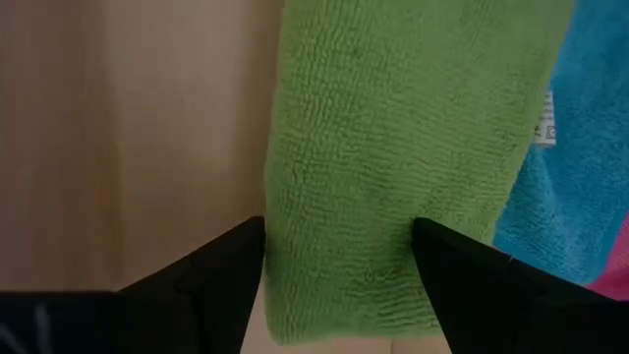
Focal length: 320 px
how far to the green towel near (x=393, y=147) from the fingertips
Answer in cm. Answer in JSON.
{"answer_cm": 3.4}
